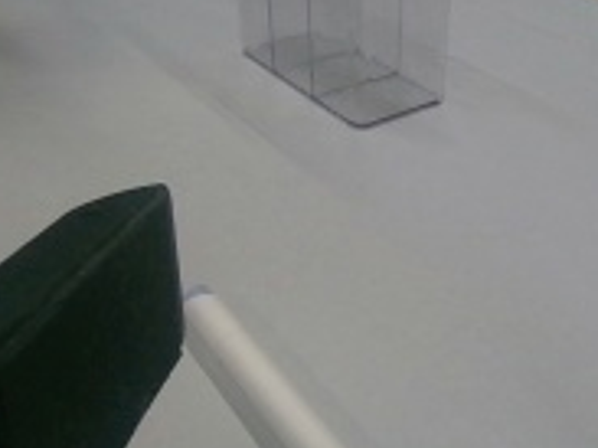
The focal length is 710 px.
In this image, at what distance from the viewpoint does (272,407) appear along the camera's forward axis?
20.8 cm

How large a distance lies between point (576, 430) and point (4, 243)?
0.218 m

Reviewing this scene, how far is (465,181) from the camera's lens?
0.317 m

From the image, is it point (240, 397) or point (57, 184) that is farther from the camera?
point (57, 184)

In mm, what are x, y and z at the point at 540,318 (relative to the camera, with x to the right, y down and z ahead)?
(85, 33, 242)

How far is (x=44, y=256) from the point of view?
77 mm

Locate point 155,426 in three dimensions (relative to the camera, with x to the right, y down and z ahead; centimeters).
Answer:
(-4.0, 5.8, 21.8)

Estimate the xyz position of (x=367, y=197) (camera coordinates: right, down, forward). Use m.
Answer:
(0.031, -0.012, 0.309)

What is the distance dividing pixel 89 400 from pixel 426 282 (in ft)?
0.651

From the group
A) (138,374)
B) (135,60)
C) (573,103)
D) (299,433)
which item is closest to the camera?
(138,374)

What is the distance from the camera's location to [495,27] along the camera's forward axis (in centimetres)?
46.9

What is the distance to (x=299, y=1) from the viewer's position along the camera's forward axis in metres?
0.353

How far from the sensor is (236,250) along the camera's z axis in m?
0.283

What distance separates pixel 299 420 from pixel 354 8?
0.628ft

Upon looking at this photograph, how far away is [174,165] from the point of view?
0.337m

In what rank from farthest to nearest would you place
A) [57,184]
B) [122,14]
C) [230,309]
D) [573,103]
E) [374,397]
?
[122,14] → [573,103] → [57,184] → [230,309] → [374,397]

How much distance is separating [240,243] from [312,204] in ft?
0.123

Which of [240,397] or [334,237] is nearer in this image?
[240,397]

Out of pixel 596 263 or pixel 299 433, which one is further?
pixel 596 263

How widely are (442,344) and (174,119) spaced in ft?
0.661

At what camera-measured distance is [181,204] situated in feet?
1.019

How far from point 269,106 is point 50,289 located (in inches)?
12.68

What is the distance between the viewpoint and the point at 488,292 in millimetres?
255
